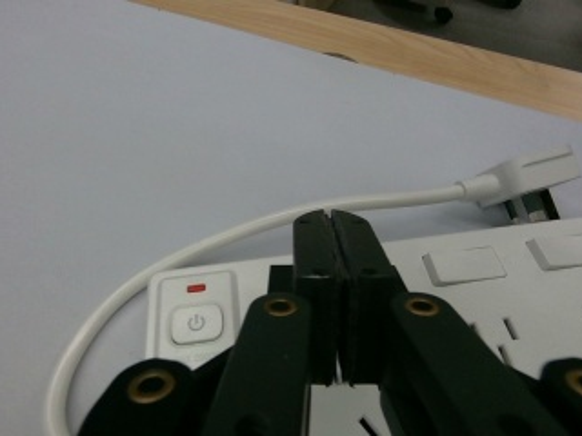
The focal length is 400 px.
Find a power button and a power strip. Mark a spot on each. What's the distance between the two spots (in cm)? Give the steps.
Power button: pixel (197, 320), depth ≈ 13.7 cm
Power strip: pixel (561, 287), depth ≈ 14.7 cm
Offset across the image ≈ 13.4 cm
Depth offset = 14.7 - 13.7 = 1.0 cm
Distance = √(offset across the image² + depth offset²) = √(13.4² + 1.0²) = 13.4 cm
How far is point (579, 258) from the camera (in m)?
0.152
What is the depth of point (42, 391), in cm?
15.0
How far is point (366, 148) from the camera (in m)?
0.229
